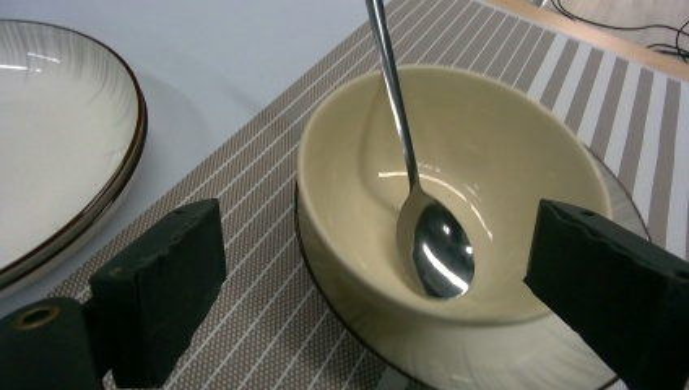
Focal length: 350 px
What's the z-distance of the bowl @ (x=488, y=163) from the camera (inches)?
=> 7.4 in
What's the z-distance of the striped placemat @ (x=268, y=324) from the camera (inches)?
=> 6.7 in
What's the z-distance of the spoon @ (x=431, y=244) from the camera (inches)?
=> 6.2 in
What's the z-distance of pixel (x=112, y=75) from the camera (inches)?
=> 8.1 in
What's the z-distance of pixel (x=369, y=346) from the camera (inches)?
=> 5.4 in
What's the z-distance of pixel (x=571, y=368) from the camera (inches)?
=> 6.1 in
